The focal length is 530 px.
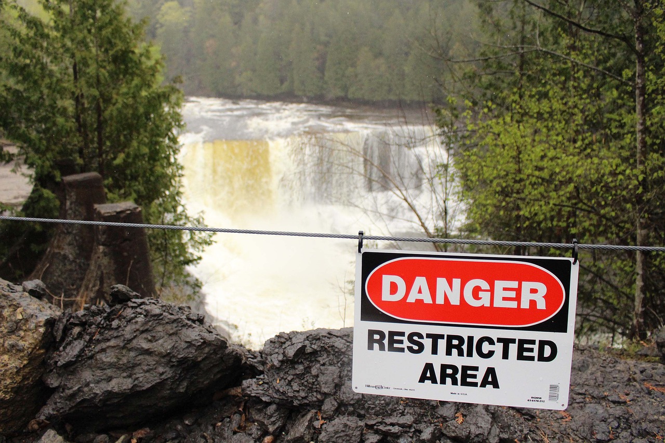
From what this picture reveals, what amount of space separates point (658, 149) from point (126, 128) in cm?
849

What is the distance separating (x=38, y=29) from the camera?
891cm

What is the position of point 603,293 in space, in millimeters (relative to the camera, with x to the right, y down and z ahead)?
(4461, 1178, 8734)

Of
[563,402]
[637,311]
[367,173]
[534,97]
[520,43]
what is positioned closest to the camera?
[563,402]

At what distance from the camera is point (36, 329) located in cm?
289

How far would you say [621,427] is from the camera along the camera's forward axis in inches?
108

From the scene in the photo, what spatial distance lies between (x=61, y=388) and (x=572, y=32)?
965cm

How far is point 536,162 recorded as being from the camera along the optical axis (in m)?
7.38

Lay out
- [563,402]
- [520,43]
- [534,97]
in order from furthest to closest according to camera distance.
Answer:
[520,43] > [534,97] > [563,402]

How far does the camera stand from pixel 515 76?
1027cm

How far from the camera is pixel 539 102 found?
9.53m

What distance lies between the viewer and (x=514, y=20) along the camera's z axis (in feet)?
35.5

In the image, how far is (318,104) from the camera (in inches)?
987

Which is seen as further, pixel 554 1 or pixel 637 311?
pixel 554 1

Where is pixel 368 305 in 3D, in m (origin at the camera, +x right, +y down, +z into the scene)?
(0.15, 0.34, 2.16)

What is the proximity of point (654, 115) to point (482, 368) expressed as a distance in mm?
5629

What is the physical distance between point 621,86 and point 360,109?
53.6ft

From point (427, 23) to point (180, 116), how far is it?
11.1 m

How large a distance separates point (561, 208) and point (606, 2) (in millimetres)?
3474

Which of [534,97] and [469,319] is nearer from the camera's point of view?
[469,319]

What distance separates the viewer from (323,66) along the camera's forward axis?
26469 mm

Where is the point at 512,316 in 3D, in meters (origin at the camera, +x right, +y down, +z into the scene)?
(0.71, 0.37, 2.09)
